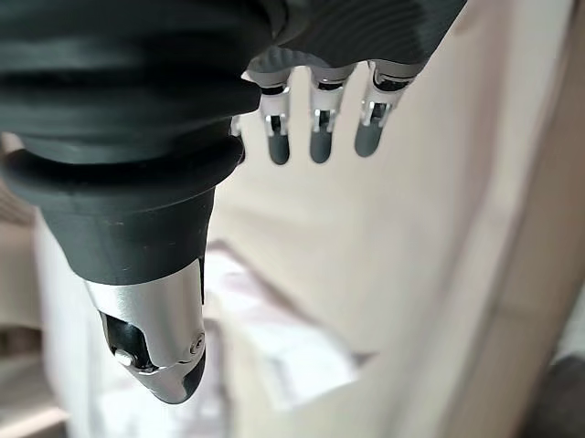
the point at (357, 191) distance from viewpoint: 271 millimeters
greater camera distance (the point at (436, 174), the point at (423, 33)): the point at (436, 174)
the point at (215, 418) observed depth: 380 millimeters
